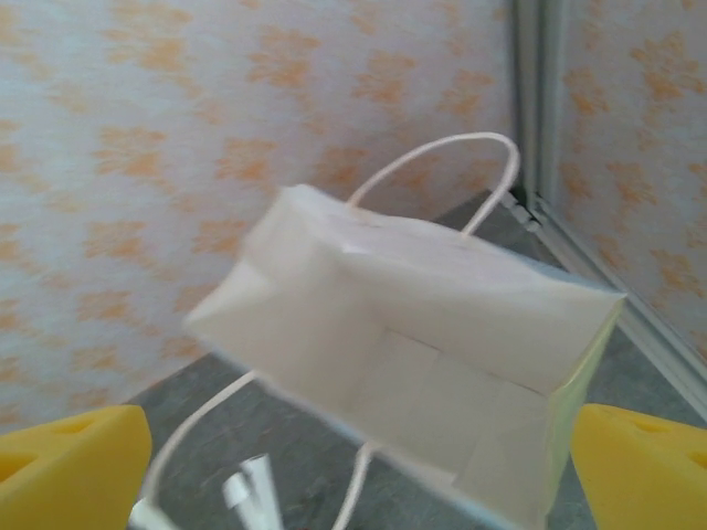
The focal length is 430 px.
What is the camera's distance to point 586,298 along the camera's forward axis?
0.203m

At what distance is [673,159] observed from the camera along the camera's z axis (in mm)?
330

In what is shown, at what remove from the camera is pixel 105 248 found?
0.400 meters

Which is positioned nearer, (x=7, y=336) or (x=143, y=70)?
(x=143, y=70)

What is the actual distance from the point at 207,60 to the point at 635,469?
342 mm

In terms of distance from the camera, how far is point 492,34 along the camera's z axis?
39.1cm

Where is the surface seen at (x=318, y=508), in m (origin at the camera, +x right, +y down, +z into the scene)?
(-0.040, 0.249, 0.433)

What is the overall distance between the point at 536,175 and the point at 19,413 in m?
0.693

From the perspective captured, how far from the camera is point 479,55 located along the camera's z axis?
0.404m

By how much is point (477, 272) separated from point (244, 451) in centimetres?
37.7

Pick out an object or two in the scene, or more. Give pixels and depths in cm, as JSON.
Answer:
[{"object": "bag", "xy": [442, 332], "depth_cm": 40.9}]

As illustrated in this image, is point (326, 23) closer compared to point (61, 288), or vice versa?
point (326, 23)

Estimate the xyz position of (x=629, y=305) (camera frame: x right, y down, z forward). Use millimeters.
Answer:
(290, 47, 459)

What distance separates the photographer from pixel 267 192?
42.6 cm

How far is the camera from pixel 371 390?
0.475 m

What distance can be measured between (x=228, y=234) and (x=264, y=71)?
0.174 metres

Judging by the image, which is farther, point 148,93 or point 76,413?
point 76,413

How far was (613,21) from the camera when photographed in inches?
12.28
